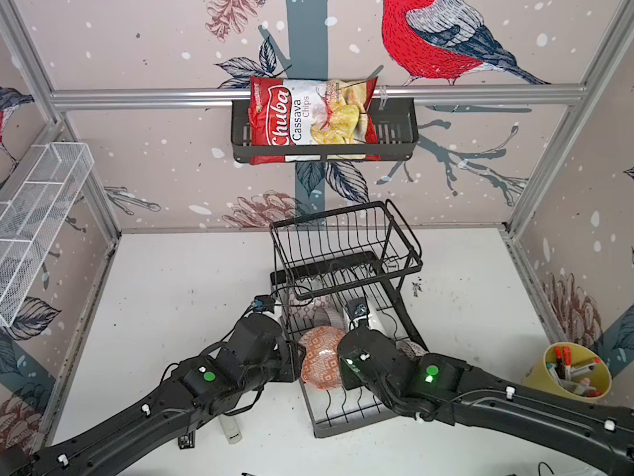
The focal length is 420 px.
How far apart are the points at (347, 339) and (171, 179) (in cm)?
75.4
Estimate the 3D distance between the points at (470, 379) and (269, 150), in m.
0.615
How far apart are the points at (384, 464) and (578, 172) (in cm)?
80.1
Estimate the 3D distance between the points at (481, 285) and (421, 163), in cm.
35.9
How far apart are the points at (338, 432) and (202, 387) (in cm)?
39.8
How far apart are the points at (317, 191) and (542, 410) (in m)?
0.837
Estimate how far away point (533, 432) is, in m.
0.472
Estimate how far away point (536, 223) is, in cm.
117.7
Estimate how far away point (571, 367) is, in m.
0.836
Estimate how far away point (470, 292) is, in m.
1.092
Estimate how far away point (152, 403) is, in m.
0.511
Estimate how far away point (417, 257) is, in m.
0.843
